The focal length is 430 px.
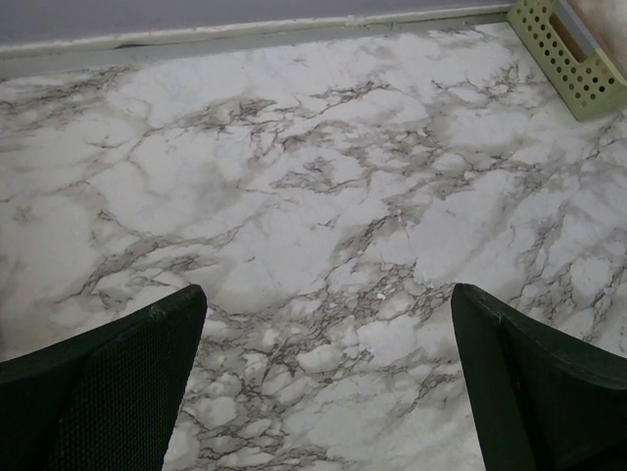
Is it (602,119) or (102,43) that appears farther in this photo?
(602,119)

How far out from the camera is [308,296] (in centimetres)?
39.1

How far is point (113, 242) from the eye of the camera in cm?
37.4

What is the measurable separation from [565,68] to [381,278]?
1.310ft

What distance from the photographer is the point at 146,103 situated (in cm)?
42.9

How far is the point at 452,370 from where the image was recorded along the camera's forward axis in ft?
1.288

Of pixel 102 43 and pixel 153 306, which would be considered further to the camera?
pixel 102 43

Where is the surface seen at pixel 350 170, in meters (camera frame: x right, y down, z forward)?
(0.039, -0.069, 0.449)

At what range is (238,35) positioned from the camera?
1.582 ft

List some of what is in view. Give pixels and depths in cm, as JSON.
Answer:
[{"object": "cream towel", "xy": [623, 33], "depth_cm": 52.9}]

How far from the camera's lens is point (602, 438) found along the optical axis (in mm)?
60

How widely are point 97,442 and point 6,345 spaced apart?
0.308 m

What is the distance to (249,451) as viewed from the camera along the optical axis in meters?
0.336

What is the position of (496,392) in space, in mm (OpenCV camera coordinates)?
(47, 41, 105)

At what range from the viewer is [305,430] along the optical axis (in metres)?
0.350

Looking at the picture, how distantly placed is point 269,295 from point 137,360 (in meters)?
0.282

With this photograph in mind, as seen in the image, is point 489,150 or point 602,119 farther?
point 602,119

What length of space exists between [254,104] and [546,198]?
1.174 ft
